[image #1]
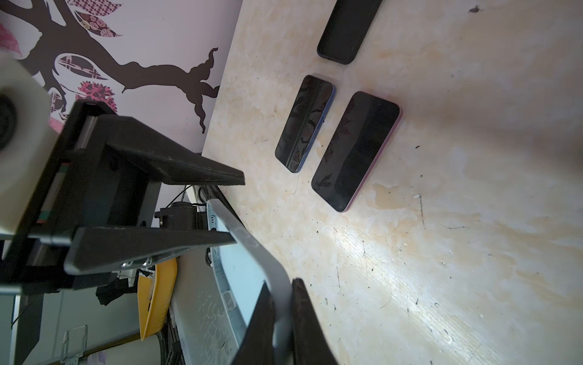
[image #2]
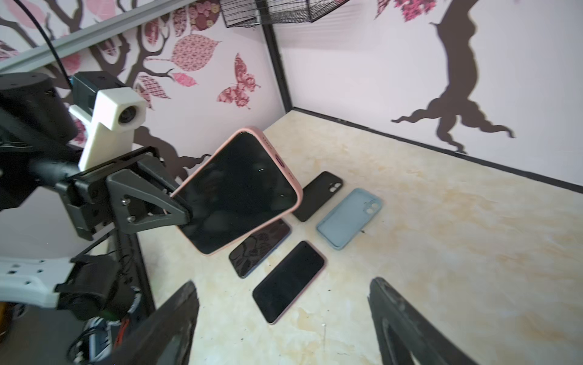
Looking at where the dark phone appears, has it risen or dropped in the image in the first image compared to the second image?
risen
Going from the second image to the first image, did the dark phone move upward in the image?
yes
